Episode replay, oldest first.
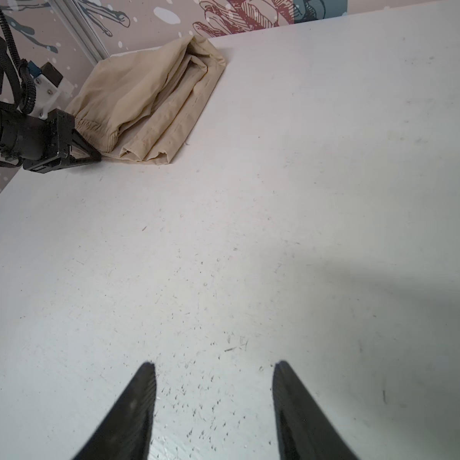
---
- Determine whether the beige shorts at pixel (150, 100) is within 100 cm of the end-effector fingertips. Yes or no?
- yes
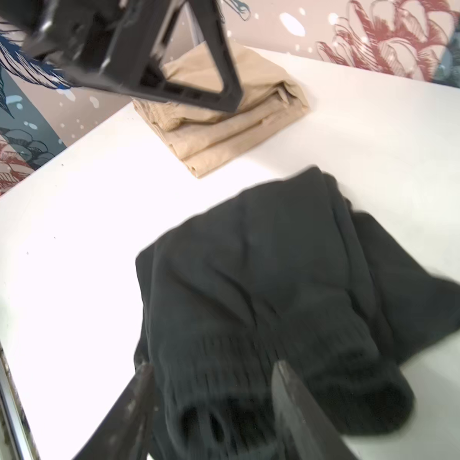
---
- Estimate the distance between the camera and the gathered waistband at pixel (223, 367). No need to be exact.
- 18 cm
